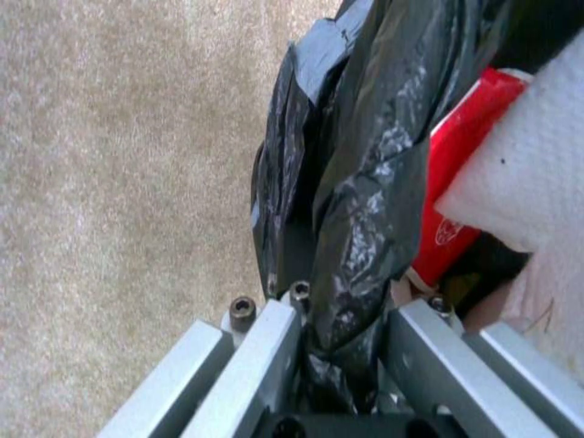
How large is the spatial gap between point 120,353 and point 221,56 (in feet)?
0.93

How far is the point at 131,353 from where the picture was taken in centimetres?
32.0

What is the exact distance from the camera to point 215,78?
14.45 inches

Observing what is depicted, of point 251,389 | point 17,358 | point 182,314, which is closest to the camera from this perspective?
point 251,389

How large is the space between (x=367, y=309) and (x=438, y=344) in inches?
0.74

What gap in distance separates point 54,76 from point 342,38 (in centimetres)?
30.2

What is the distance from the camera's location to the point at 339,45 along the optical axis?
110mm

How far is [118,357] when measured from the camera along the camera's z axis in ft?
1.03

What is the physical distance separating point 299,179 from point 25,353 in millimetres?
314

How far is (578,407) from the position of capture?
0.06 meters

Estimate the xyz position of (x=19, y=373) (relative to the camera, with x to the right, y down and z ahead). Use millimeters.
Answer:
(-248, 107, 271)

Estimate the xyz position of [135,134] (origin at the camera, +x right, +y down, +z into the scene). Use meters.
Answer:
(-0.167, -0.068, 0.320)

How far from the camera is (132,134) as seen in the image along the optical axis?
31.8 centimetres

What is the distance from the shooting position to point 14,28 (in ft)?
0.88

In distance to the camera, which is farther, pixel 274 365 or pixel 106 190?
pixel 106 190

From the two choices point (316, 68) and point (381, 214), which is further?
point (316, 68)

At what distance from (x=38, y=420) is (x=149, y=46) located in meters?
0.30

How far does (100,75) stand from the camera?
11.87 inches

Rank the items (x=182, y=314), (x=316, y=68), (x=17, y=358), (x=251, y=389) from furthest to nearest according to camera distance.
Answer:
(x=182, y=314), (x=17, y=358), (x=316, y=68), (x=251, y=389)

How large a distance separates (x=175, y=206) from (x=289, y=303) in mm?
281

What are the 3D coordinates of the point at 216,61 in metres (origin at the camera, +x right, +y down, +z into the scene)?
(-0.091, -0.147, 0.368)

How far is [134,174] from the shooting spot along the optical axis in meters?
0.32
